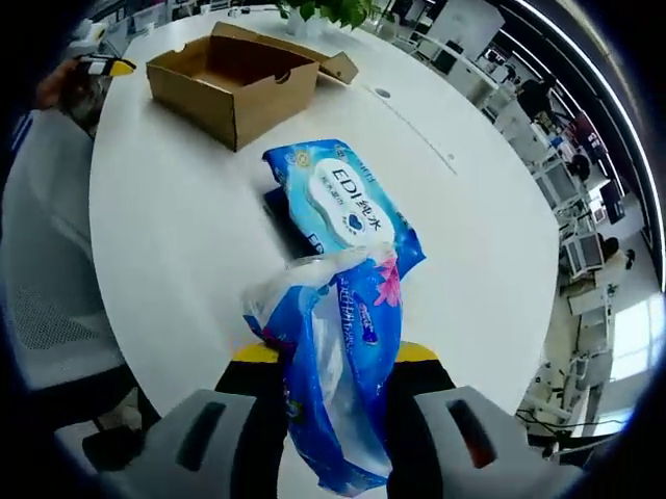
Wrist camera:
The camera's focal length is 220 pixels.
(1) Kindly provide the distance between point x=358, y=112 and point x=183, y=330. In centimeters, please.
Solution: 41.3
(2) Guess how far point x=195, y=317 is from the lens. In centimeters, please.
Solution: 17.0
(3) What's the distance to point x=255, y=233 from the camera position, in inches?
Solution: 8.5
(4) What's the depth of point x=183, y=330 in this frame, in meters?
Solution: 0.162
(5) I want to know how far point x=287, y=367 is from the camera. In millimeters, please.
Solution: 73
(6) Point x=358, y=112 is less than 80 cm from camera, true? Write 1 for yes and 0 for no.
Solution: 1
